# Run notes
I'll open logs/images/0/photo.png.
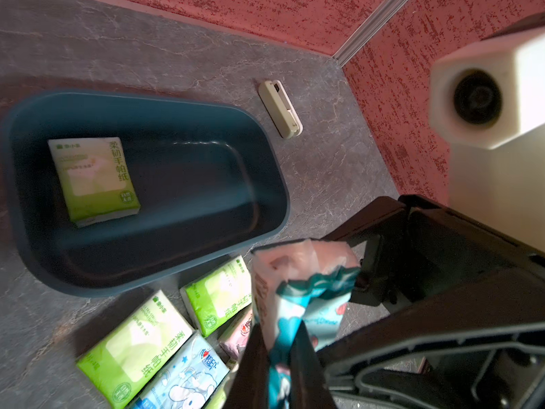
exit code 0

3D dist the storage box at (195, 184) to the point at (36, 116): 14.8 centimeters
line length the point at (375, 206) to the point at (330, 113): 48.2 centimeters
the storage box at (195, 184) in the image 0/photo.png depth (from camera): 29.8 centimeters
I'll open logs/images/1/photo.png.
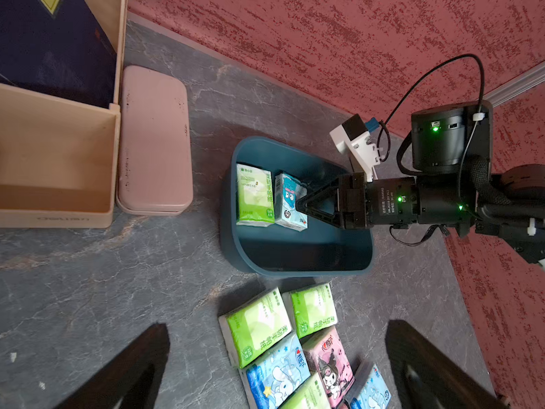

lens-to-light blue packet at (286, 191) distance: 33.5 centimeters
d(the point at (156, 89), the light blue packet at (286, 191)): 20.1 centimeters
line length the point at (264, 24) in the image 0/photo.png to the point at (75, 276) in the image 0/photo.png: 54.9 centimeters
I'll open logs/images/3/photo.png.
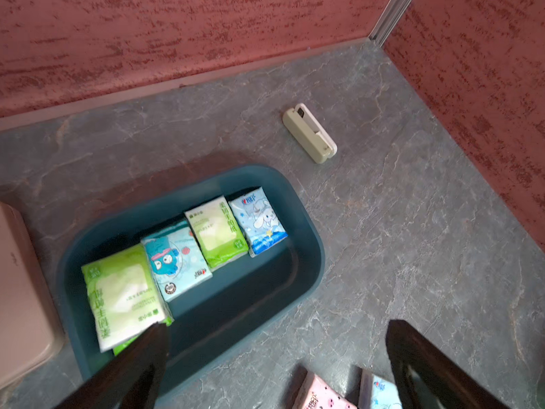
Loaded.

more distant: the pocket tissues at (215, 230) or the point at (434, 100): the point at (434, 100)
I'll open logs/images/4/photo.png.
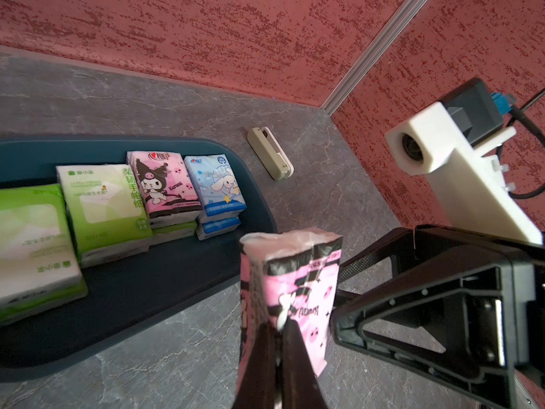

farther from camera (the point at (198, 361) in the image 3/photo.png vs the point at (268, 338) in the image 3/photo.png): the point at (268, 338) in the image 3/photo.png
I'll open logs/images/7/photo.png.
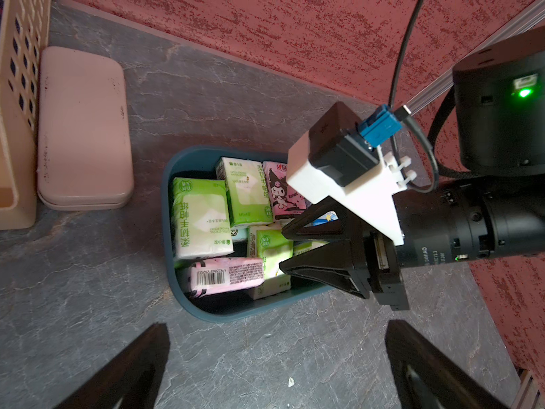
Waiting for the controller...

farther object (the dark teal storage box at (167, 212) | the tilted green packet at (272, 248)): the tilted green packet
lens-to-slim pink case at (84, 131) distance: 22.5 centimeters
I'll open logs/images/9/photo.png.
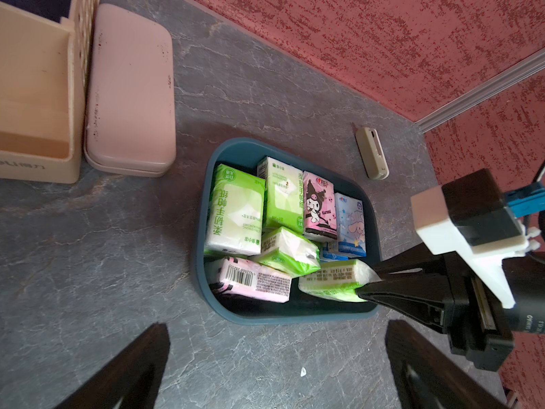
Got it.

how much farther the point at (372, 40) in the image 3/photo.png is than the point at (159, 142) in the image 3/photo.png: 24.1 centimeters
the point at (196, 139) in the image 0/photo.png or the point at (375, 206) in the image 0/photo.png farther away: the point at (196, 139) in the image 0/photo.png
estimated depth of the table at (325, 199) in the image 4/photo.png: 48.2 centimeters
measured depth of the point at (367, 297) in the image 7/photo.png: 18.7 centimeters
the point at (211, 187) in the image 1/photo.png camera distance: 30.8 centimeters
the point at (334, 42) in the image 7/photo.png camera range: 48.1 centimeters
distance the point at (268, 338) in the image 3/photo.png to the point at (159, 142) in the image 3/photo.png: 29.2 centimeters
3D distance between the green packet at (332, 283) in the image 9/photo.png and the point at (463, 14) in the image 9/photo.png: 56.8 centimeters
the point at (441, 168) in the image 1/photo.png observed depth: 24.0 centimeters
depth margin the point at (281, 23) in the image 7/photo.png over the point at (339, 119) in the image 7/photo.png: 30.5 centimeters
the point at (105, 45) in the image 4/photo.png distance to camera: 35.3 centimeters
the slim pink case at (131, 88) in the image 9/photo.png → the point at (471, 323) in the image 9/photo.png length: 35.0 centimeters
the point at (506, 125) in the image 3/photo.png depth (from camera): 48.7 centimeters
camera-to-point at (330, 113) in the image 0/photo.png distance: 56.4 centimeters
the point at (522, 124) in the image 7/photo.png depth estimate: 11.4 centimeters
